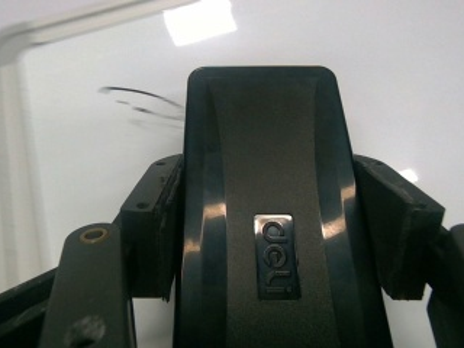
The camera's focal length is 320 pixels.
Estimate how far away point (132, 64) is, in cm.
14.7
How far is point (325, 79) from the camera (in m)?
0.10
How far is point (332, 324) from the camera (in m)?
0.07
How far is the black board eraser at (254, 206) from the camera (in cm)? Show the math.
True span ~ 4.5 cm
Endpoints: (186, 206), (357, 206)
Span in the image = 357 - 186 = 171 px
Distance = focal length * true span / span in the image = 320 * 4.5 / 171 = 8.4 cm
